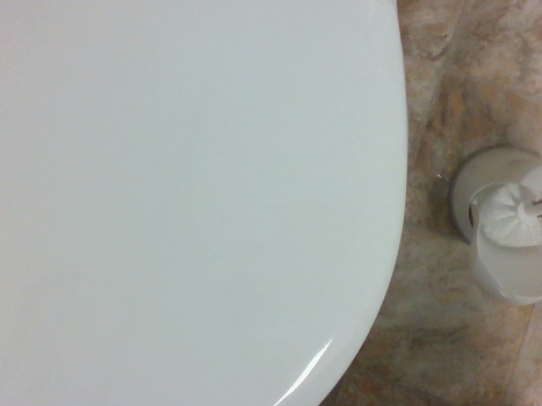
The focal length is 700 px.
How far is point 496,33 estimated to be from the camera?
2.057 feet

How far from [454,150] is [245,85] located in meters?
0.351

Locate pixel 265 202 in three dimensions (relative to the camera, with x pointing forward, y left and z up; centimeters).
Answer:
(31.6, 0.3, 0.0)

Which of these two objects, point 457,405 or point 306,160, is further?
point 457,405

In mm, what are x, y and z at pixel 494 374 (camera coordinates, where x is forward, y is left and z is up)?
(621, -196, -150)

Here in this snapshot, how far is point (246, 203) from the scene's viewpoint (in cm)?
31.6

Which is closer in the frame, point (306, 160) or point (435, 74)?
point (306, 160)

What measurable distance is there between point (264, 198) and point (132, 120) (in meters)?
0.070

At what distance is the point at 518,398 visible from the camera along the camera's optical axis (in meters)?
0.619

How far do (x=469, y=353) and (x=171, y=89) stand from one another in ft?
1.364

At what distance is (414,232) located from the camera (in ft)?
2.059

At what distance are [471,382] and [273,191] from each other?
38.7 centimetres

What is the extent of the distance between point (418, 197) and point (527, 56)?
159 millimetres

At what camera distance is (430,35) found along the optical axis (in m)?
0.629

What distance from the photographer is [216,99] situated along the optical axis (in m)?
0.321

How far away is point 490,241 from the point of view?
598mm

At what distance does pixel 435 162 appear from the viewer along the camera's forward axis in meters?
0.627

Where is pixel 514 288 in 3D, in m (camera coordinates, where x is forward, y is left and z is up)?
(0.597, -0.206, -0.072)

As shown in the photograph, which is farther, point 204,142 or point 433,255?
point 433,255

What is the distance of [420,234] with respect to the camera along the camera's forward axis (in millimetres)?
627

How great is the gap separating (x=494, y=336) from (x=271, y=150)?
15.32 inches
